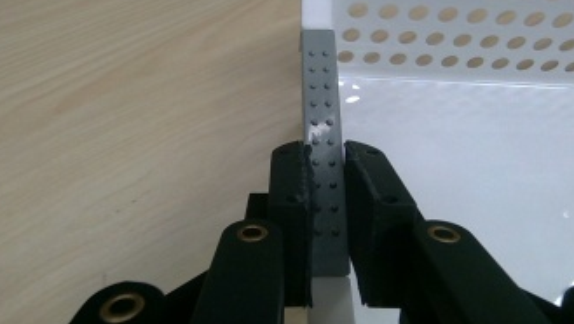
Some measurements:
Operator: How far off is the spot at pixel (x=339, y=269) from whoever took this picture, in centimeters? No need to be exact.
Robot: Approximately 9 centimeters.
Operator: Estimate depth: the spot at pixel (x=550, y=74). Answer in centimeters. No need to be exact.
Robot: I'd say 21 centimeters.
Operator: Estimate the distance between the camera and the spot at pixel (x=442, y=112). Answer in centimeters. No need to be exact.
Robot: Roughly 20 centimeters.
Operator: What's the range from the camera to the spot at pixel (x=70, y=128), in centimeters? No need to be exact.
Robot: The depth is 19 centimeters.
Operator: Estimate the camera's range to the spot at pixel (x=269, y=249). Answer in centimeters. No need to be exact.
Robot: 7 centimeters, roughly.
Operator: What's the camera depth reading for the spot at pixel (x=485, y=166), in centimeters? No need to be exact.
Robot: About 19 centimeters.
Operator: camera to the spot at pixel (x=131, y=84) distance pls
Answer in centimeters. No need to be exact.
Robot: Approximately 20 centimeters.
